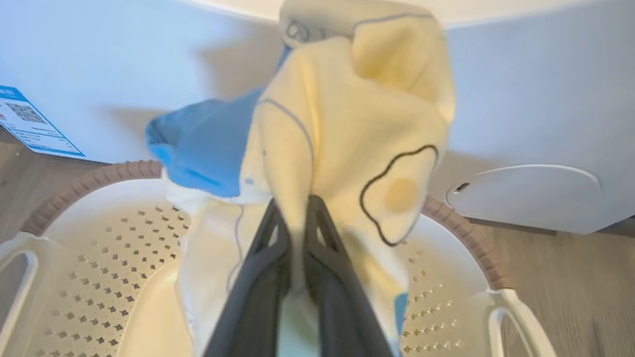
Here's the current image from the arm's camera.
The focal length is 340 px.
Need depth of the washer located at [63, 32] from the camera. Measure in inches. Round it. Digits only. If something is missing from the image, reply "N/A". 7
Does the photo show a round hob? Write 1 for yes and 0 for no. 0
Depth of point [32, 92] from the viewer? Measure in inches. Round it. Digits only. 9
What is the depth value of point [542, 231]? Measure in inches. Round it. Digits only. 15
